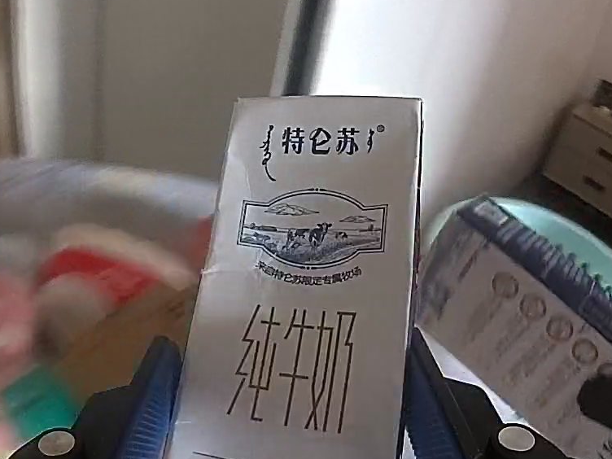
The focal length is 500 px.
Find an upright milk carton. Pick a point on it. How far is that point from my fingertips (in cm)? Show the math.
Where the fingertips would meet: at (288, 350), depth ≈ 13.1 cm
Upright milk carton: at (293, 347), depth ≈ 10.7 cm
Forward = object depth − fingertip depth = 10.7 − 13.1 = -2.4 cm
Right of the fingertips ≈ 0.1 cm
Down from the fingertips ≈ -0.7 cm
Distance = √(forward² + right² + down²) = √((-2.4)² + 0.1² + (-0.7)²) = 2.5 cm
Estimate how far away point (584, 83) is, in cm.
207.3
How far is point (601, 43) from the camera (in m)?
1.938
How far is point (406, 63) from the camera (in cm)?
80.5
